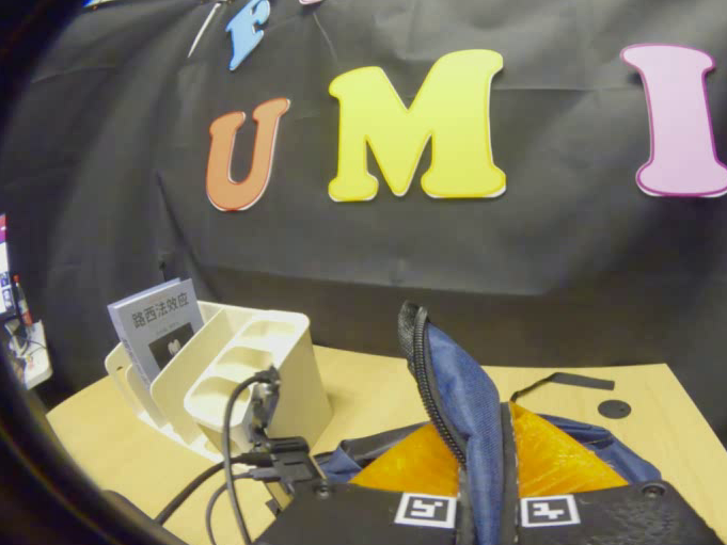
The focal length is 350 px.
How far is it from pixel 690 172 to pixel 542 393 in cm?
46.5

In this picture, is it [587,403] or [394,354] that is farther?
[394,354]

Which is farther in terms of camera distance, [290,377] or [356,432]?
[356,432]

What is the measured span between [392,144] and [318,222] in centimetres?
23.2

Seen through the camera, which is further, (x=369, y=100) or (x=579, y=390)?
(x=369, y=100)

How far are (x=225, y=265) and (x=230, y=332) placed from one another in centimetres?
41.6

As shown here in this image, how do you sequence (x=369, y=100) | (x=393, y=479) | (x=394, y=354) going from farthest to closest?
(x=394, y=354)
(x=369, y=100)
(x=393, y=479)

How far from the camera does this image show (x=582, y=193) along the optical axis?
16.93 inches

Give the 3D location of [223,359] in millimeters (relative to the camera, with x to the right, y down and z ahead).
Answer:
(-195, 124, 424)

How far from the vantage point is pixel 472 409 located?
0.111 meters

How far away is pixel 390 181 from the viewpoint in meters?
0.618

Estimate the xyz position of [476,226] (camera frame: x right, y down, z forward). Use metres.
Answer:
(0.181, -0.087, 0.541)

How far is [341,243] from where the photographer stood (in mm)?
695

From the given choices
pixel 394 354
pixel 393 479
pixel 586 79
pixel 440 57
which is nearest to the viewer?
pixel 393 479

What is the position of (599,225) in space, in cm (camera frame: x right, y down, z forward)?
(34.0, -8.4, 42.4)

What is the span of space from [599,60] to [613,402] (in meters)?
0.650

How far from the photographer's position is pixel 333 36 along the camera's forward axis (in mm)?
649

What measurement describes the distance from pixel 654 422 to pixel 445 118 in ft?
2.154

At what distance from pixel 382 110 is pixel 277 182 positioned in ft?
1.000

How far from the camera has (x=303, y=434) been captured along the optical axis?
0.427 metres

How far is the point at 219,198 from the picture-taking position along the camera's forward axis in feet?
2.917

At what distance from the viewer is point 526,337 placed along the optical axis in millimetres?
545

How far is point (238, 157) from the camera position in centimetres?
84.0
